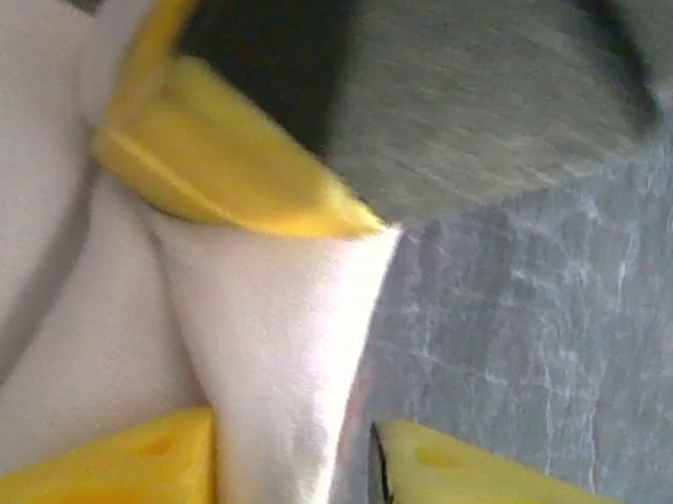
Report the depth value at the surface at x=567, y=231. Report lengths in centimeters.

19.2 cm

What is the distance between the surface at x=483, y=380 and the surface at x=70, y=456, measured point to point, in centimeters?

11.3 cm

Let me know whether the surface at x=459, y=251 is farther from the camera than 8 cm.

yes

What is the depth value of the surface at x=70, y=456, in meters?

0.080 m

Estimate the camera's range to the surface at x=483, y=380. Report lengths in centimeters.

17.1 cm

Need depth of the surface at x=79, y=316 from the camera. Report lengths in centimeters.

10.3 cm

